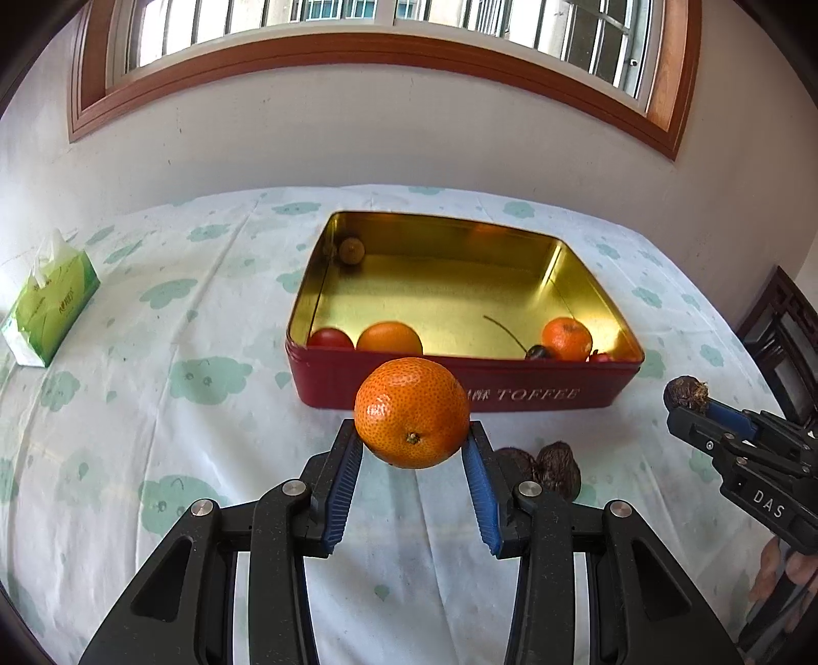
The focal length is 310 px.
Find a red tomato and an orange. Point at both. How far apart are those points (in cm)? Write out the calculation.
Red tomato: pixel (336, 338), depth ≈ 18.8 cm
Orange: pixel (410, 405), depth ≈ 9.9 cm
Difference across the image ≈ 5.1 cm
Depth difference = 18.8 - 9.9 = 8.9 cm
Total distance = sqrt(difference across the image^2 + depth difference^2) = sqrt(5.1^2 + 8.9^2) = 10.3 cm
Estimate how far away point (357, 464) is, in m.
0.106
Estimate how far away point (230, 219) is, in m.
0.346
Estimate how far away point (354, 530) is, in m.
0.136
